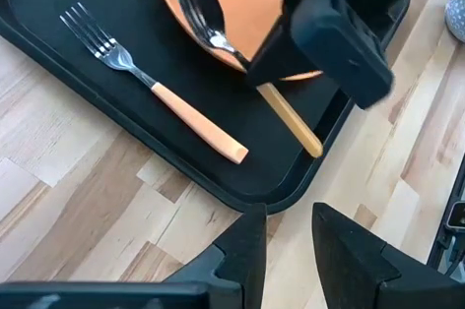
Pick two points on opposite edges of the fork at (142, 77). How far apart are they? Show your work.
True size ≈ 21.2 cm
Opposite edges: (66, 11), (239, 162)
Size in pixels = √((239 - 66)² + (162 - 11)²) = 230 px
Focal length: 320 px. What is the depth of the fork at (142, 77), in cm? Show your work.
Distance = focal length × true size / size in pixels = 320 × 21.2 / 230 = 29.5 cm
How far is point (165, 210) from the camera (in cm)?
29.8
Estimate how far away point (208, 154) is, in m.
0.322
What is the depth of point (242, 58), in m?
0.243
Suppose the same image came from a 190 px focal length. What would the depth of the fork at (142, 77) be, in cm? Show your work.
Distance = focal length × true size / size in pixels = 190 × 21.2 / 230 = 17.5 cm
